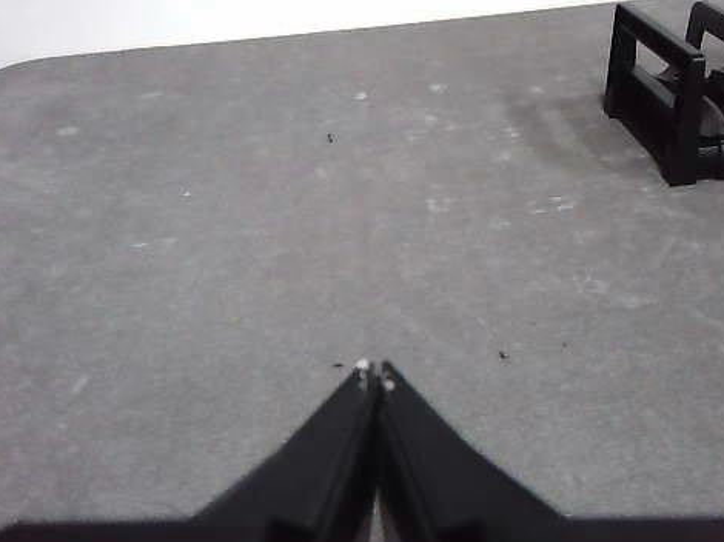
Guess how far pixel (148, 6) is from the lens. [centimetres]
69.6 centimetres
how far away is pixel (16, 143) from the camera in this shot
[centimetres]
54.2 centimetres
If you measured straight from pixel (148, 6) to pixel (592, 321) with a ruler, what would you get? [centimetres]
57.1 centimetres
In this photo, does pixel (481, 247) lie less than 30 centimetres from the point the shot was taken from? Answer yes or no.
no
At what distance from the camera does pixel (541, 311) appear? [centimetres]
32.8 centimetres
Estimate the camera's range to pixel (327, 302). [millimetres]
348 millimetres
